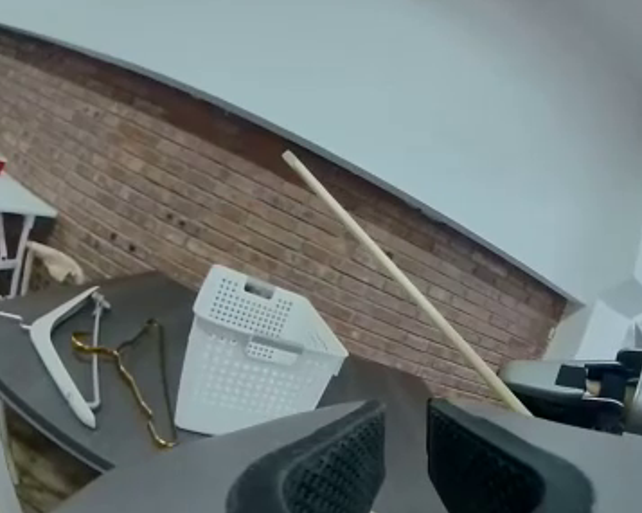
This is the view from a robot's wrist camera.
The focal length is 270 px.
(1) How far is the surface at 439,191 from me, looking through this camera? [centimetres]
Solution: 94.3 centimetres.
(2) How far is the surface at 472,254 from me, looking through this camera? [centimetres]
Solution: 108.7 centimetres.
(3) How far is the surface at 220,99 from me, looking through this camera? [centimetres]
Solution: 95.3 centimetres.
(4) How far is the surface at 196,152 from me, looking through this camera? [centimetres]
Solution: 107.8 centimetres.
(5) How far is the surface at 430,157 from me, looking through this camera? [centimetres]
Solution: 93.7 centimetres.
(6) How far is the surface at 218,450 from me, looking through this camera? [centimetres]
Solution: 6.8 centimetres.
